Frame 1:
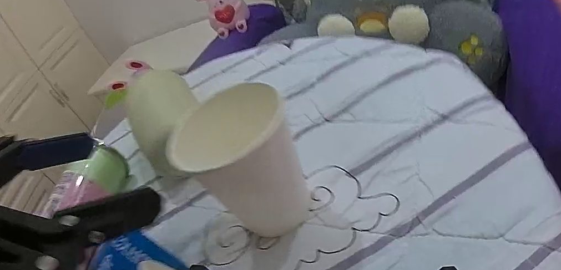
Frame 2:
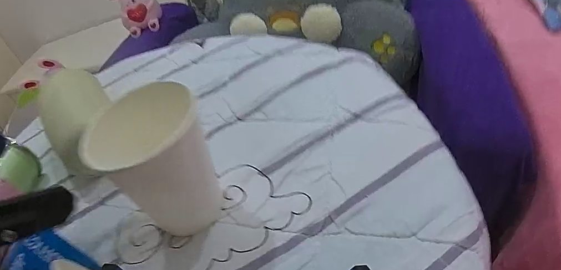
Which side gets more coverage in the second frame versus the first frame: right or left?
Right.
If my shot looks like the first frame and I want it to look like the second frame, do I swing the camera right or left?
Right.
